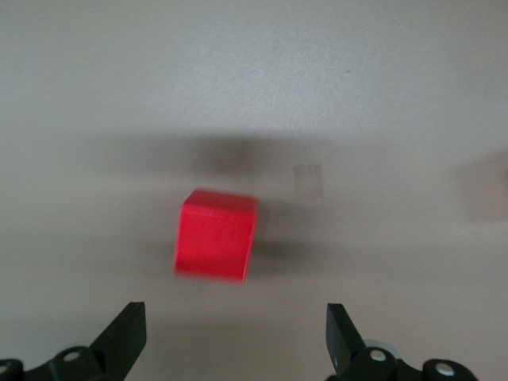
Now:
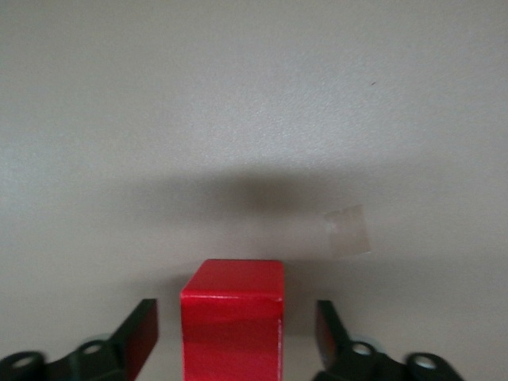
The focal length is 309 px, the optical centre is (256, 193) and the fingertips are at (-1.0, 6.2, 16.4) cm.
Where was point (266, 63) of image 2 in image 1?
[269, 37]
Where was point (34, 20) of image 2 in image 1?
out of view
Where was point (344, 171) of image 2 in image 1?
[314, 136]
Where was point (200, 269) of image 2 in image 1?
[191, 194]
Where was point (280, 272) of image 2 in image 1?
[254, 203]
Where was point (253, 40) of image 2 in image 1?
[262, 15]
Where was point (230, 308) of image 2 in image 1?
[217, 218]
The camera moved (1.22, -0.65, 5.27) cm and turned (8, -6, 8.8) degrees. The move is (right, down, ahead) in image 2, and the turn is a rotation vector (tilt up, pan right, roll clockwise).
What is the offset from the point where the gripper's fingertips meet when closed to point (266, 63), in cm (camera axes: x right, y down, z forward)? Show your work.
Same point in image 1: (269, 37)
Lens distortion: small, but there's too little parallax to triangulate reliably
Depth by eye: about 18.2 cm
Right of the camera = (x - centre x) * depth / focal length = (266 - 256) * 18.2 / 309 = 0.6 cm
Down from the camera = (y - centre y) * depth / focal length = (63 - 193) * 18.2 / 309 = -7.7 cm
Offset = (right, down, depth) - fingertips = (0.6, -7.7, 18.2) - (-1.0, 6.2, 16.4) = (1.6, -13.9, 1.8) cm
Between the fingers? no
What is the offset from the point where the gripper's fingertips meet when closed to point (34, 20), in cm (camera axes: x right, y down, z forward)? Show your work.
Same point in image 1: out of view, so can't triangulate
Depth by eye: about 18.8 cm
Right of the camera: about -13.6 cm
Down from the camera: about -10.7 cm
Offset = (right, down, depth) - fingertips = (-13.6, -10.7, 18.8) - (-1.0, 6.2, 16.4) = (-12.6, -16.9, 2.4) cm
Between the fingers? no
